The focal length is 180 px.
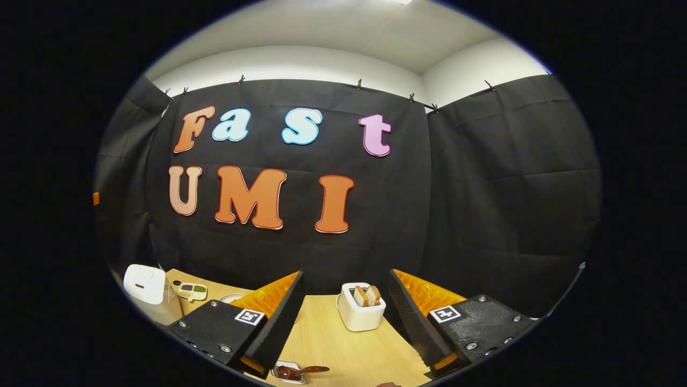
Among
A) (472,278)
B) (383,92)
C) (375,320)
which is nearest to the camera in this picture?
(375,320)

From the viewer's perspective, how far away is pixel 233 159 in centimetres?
69.3

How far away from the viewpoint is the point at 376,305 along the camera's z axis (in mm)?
446

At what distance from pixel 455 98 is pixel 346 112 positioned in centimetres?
96.4

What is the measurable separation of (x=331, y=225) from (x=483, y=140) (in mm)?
910

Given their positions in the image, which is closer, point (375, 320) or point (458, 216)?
point (375, 320)

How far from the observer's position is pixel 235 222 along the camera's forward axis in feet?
2.294

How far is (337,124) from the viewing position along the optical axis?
826 millimetres

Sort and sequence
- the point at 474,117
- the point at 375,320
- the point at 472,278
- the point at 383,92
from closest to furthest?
1. the point at 375,320
2. the point at 472,278
3. the point at 474,117
4. the point at 383,92

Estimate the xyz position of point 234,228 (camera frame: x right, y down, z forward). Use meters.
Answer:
(-0.545, 0.178, 0.697)

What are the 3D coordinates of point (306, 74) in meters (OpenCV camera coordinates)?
(-0.275, -0.973, 0.887)

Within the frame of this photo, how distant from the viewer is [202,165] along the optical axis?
64.9 cm

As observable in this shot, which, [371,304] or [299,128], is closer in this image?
[371,304]

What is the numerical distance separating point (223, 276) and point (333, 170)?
917mm

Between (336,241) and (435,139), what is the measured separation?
0.900 meters

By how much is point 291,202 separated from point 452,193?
81.1cm

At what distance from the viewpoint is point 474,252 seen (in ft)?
1.883

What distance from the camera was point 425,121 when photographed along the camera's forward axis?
0.936m

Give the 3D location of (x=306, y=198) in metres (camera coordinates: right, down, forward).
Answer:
(-0.178, 0.010, 0.776)

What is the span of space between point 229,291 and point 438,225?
1170 millimetres

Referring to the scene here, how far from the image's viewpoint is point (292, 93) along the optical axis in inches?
29.75

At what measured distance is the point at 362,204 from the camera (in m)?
0.846

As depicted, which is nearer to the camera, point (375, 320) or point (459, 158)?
point (375, 320)
